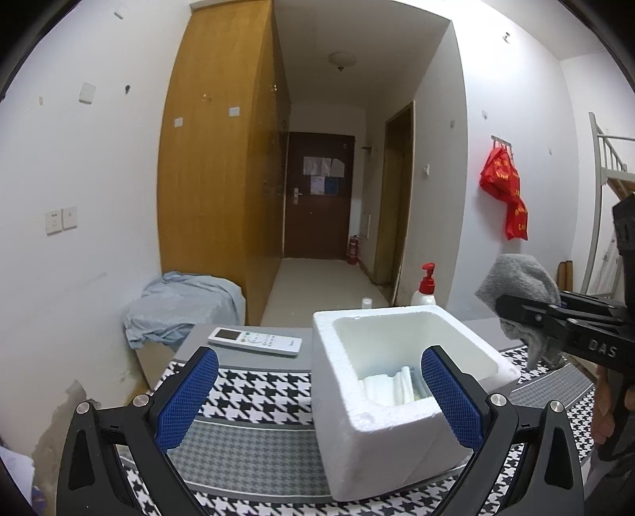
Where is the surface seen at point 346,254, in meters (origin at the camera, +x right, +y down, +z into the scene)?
(0.435, -0.346, 3.874)

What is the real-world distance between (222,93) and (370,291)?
238.2 cm

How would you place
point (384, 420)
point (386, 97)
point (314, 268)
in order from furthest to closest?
point (314, 268) > point (386, 97) > point (384, 420)

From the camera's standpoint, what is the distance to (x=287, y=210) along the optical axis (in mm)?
3648

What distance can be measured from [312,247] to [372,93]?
2.520 metres

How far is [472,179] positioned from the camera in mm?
1141

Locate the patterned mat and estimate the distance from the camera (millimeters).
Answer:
[258, 421], 288 millimeters

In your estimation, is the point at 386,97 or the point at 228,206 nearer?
the point at 228,206

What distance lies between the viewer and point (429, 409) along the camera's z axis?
0.454ft

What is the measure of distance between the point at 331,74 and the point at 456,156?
6.381 feet

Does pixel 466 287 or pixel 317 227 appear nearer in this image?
pixel 466 287

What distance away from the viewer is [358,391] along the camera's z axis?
16.0cm

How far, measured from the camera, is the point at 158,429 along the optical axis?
0.181 feet

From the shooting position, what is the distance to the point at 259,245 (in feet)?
5.806

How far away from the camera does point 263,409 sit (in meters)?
0.312

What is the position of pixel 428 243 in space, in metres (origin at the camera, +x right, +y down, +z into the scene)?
(0.798, -0.237, 1.655)

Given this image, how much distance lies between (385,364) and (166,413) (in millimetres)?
290

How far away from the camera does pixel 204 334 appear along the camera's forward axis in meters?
0.477
